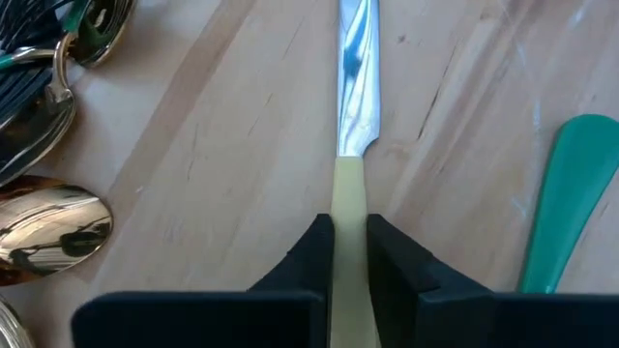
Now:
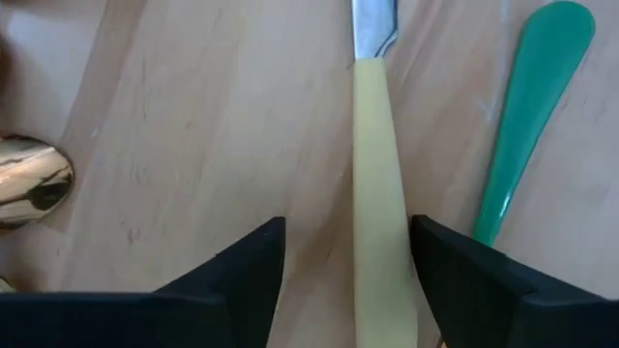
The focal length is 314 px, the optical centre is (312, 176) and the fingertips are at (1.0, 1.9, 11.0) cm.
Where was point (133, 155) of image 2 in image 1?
[174, 212]
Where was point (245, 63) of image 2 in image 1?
[289, 142]
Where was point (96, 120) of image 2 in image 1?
[143, 177]
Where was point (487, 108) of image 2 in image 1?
[522, 207]
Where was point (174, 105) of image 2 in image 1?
[219, 172]
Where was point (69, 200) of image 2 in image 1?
[101, 252]
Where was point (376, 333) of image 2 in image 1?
out of view
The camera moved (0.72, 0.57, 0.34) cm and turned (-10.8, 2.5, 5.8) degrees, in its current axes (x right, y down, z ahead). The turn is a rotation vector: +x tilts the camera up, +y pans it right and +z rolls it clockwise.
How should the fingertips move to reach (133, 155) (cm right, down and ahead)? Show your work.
Match in image 1: (174, 212)
Lens distortion: small
Corrected for the turn = (174, 212) rotated by (10.8, -2.5, -5.8) degrees = (160, 167)
Shift in x = 160 - 133 = 27 px
Pixels from centre = 160 - 312 = -152 px
Depth = (focal length * move right - pixels from centre * move ahead) / shift = (314 * 0.72 - (-152) * 0.34) / 27 = (226.08 - (-51.68)) / 27 = 277.76 / 27 = 10.3 cm
Right of the camera = (x - centre x) * depth / focal length = (133 - 312) * 10.3 / 314 = -5.9 cm
Down from the camera = (y - centre y) * depth / focal length = (155 - 176) * 10.3 / 314 = -0.7 cm
From the fingertips = (right, down, depth) - fingertips = (-5.9, -0.7, 10.3) - (1.0, 1.9, 11.0) = (-6.9, -2.6, -0.7) cm
Would closing now pinch that exact spot? no
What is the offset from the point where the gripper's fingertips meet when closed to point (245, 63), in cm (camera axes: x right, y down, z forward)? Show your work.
Match in image 1: (289, 142)
Lens distortion: small
Corrected for the turn = (289, 142) rotated by (10.8, -2.5, -5.8) degrees = (267, 83)
Shift in x = 267 - 245 = 22 px
Pixels from centre = 267 - 312 = -45 px
Depth = (focal length * move right - pixels from centre * move ahead) / shift = (314 * 0.72 - (-45) * 0.34) / 22 = (226.08 - (-15.3)) / 22 = 241.38 / 22 = 11.0 cm
Right of the camera = (x - centre x) * depth / focal length = (245 - 312) * 11.0 / 314 = -2.3 cm
Down from the camera = (y - centre y) * depth / focal length = (63 - 176) * 11.0 / 314 = -4.0 cm
From the fingertips = (right, down, depth) - fingertips = (-2.3, -4.0, 11.0) - (1.0, 1.9, 11.0) = (-3.3, -5.9, 0.0) cm
Would closing now pinch that exact spot? no
